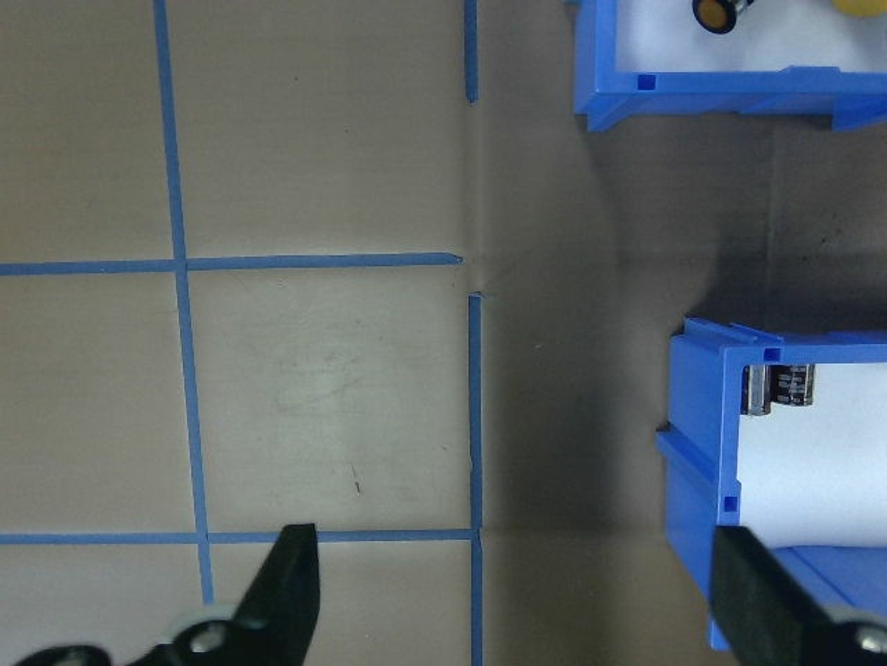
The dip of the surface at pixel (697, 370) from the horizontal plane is 89°.
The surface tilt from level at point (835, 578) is 89°.
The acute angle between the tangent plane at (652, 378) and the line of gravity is 90°.
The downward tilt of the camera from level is 81°.
